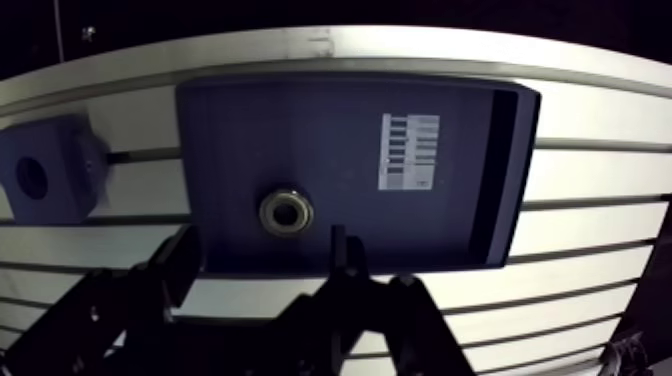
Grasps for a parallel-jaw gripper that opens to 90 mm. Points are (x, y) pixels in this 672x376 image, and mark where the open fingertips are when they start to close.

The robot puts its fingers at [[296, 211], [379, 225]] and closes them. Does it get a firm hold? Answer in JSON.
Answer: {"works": false, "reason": "finger_hits_object"}

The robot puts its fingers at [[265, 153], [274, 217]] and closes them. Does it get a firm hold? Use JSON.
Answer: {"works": false, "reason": "finger_hits_object"}

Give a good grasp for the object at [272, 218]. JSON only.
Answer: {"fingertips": [[245, 199], [329, 215]]}

